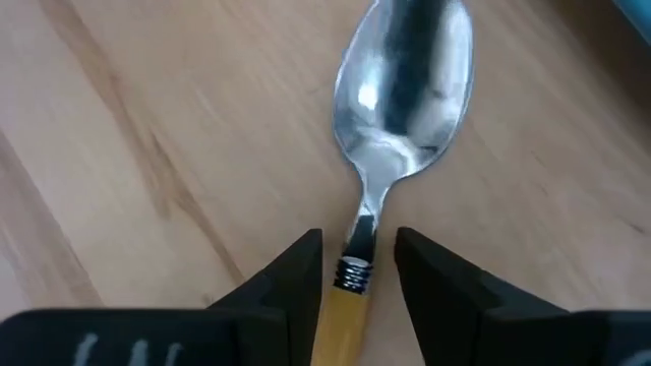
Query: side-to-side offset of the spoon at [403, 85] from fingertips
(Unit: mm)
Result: Right 13 millimetres.
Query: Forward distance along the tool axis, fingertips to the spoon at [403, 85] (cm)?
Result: 0.9 centimetres.
